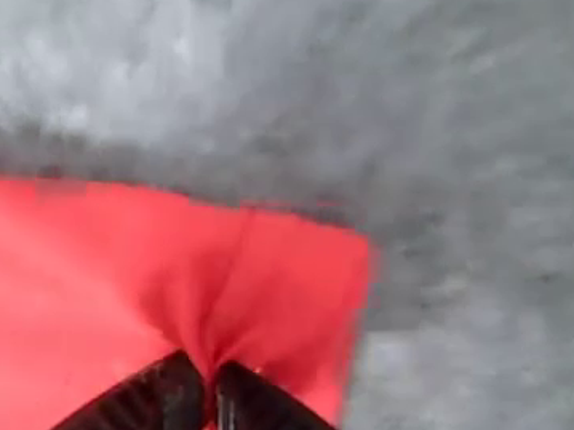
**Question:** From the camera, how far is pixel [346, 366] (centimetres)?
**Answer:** It's about 12.8 centimeters away.

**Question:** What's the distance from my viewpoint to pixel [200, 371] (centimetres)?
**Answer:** Roughly 12.5 centimeters from the viewpoint.

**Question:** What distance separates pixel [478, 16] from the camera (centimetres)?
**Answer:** Around 10.6 centimeters.

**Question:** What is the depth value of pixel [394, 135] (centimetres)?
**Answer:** Around 11.3 centimeters.

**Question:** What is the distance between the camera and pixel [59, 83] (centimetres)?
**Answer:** 11.0 centimeters.

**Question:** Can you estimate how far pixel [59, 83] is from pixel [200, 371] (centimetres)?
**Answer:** They're about 5.4 centimeters apart.

